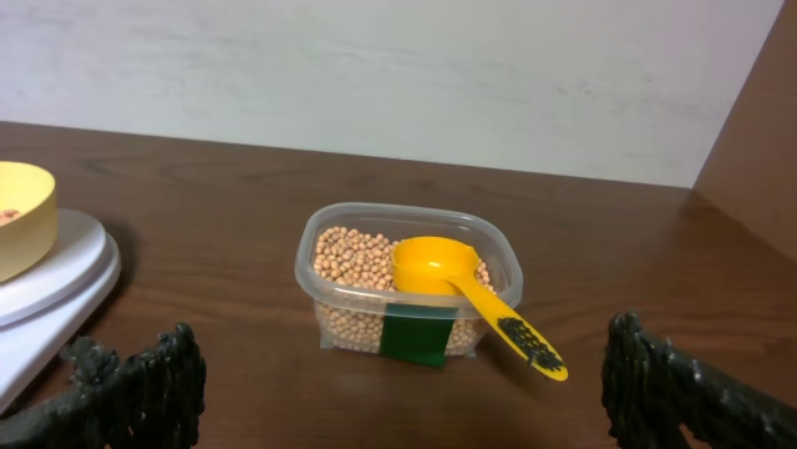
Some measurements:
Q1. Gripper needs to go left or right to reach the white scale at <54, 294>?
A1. Hmm, left.

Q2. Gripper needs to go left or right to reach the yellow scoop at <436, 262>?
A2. Hmm, right.

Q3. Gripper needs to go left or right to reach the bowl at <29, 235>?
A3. Hmm, left.

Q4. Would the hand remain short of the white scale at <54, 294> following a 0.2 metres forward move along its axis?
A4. nope

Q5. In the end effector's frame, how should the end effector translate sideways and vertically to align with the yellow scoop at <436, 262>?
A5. You'd move 1.2 inches to the right and 3.2 inches down.

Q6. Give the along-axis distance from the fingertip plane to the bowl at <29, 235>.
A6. The bowl at <29, 235>: 6.4 inches.

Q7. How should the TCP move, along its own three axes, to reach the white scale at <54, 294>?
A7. In the end effector's own frame, reaching the white scale at <54, 294> takes a move of 9.0 inches to the left, 3.3 inches down and 5.9 inches forward.

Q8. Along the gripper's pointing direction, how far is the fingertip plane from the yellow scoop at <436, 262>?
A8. I'd say 7.4 inches.

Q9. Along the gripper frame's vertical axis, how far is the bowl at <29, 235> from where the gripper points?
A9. The up/down offset of the bowl at <29, 235> from the tool axis, in the end effector's frame, is 1.8 inches down.

